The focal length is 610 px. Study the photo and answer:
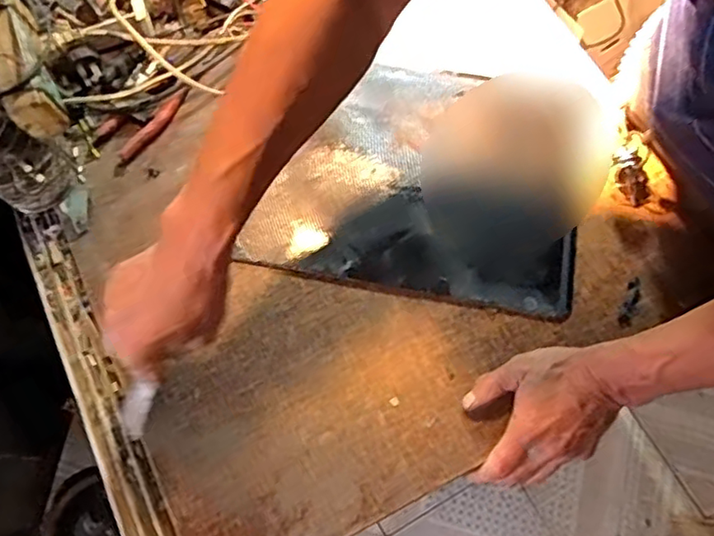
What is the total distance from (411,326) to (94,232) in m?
0.33

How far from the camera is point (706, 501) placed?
1.29 m

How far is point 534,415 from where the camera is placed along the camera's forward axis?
1.690 ft

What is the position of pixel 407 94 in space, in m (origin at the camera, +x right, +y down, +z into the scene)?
(0.055, -0.190, 0.664)

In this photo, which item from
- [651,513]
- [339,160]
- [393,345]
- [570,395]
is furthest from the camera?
[651,513]

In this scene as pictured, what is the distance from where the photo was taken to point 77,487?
1.07 m

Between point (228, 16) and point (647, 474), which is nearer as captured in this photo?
point (228, 16)

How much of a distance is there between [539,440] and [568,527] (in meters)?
0.88

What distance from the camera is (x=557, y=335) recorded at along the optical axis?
57.8 centimetres

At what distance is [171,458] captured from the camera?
0.53m

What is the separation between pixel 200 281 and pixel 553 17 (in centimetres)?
119.9

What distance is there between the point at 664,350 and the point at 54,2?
67.4 cm

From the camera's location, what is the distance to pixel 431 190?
0.64m

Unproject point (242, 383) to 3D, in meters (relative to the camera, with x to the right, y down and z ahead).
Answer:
(-0.104, 0.106, 0.555)

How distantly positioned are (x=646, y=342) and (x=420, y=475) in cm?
21.7

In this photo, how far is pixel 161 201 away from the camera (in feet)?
2.05

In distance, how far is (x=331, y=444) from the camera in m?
0.54

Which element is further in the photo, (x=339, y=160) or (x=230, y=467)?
(x=339, y=160)

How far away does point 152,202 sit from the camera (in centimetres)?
62.2

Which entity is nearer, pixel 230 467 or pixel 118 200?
pixel 230 467

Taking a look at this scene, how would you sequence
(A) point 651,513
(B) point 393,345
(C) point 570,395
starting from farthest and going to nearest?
1. (A) point 651,513
2. (B) point 393,345
3. (C) point 570,395

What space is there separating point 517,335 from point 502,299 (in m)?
0.04

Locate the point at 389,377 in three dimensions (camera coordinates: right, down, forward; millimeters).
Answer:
(30, 101, 561)
